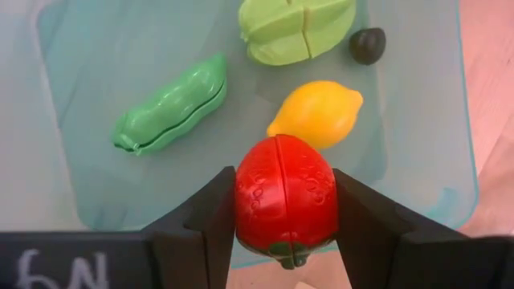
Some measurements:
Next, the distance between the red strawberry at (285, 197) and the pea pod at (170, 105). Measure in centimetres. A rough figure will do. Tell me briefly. Somewhere around 11 centimetres.
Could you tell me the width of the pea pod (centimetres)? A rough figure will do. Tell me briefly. Best guess: 3 centimetres.
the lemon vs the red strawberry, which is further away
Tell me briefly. I think the lemon.
